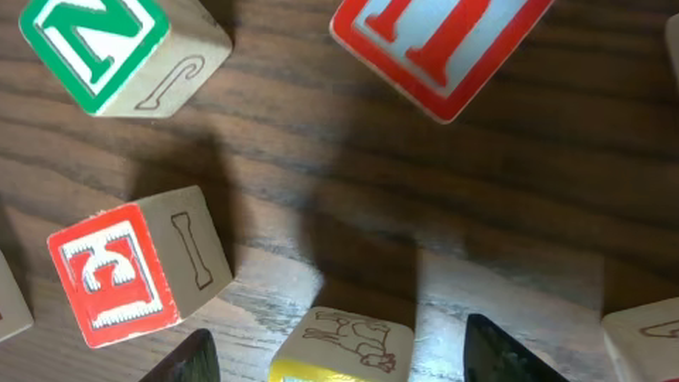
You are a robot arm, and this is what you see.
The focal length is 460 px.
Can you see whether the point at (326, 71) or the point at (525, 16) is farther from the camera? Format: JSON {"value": "point at (326, 71)"}
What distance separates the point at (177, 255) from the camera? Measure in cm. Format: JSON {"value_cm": 11.0}
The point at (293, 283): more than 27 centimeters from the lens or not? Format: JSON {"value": false}
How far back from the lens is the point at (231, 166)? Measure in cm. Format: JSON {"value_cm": 12.8}
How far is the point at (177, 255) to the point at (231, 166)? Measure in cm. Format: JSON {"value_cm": 3.0}
